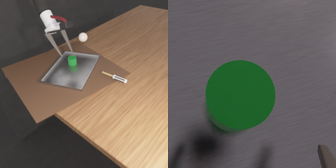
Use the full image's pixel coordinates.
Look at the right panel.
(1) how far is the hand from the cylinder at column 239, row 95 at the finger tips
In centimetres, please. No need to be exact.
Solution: 3 cm.
